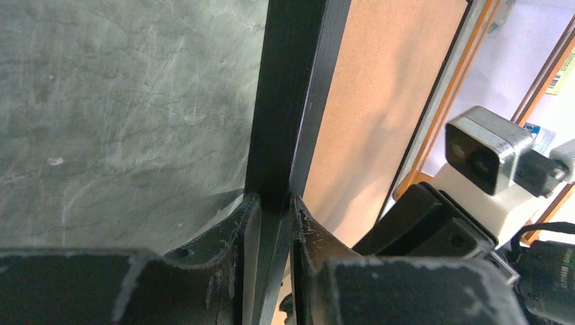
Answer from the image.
**Question:** Which one is farther, camera-wise: the surface at <244, 124> or the surface at <405, 239>?
1: the surface at <405, 239>
2: the surface at <244, 124>
**Answer:** 1

**Question:** Estimate the true distance between the surface at <284, 45> and the surface at <308, 143>.
1: 0.041m
2: 0.028m
3: 0.060m
**Answer:** 1

**Question:** Is the surface at <308, 143> nearer than 0.2m to the camera or not?
1: Yes
2: No
**Answer:** 1

**Question:** Depth of the surface at <262, 123> from the viewer?
1: 0.116m
2: 0.013m
3: 0.027m
4: 0.056m
**Answer:** 1

